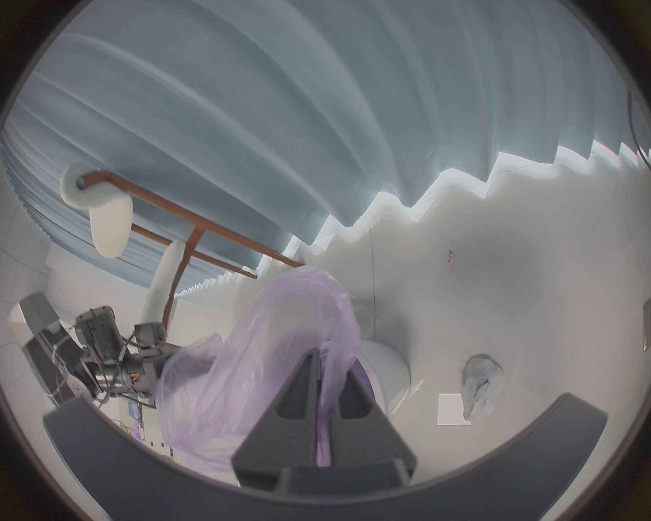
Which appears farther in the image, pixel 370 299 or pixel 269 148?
pixel 370 299

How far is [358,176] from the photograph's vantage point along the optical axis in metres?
0.50

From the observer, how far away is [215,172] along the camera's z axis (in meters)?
0.39

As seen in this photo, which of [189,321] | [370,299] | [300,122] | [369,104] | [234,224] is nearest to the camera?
[369,104]

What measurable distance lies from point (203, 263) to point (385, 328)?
1.01 metres

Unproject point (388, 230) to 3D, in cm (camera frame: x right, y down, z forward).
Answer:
(20.8, -10.1, 55.1)

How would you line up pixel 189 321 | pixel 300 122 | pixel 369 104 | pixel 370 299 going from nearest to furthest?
pixel 369 104 < pixel 300 122 < pixel 370 299 < pixel 189 321

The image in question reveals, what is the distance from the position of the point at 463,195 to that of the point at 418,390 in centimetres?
54.3

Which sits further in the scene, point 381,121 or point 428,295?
point 428,295

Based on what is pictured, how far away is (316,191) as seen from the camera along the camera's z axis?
47.6 cm

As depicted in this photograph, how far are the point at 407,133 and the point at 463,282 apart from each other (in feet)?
1.23

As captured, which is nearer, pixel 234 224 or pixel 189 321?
pixel 234 224

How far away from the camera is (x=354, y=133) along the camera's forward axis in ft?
1.15

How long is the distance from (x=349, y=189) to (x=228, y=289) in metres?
0.96

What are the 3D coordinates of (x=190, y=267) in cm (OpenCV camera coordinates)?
(-89.7, 3.7, 99.9)

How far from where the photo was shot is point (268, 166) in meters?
0.45

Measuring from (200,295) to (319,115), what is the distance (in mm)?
1673

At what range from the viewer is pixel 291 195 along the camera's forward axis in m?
0.55

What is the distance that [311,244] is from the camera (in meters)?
0.69

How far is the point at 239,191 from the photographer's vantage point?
17.62 inches

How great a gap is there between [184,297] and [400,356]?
7.790 ft

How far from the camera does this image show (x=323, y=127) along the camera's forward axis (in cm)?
36.9

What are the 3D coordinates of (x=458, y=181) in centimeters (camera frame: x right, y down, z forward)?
(42.3, -25.4, 44.6)
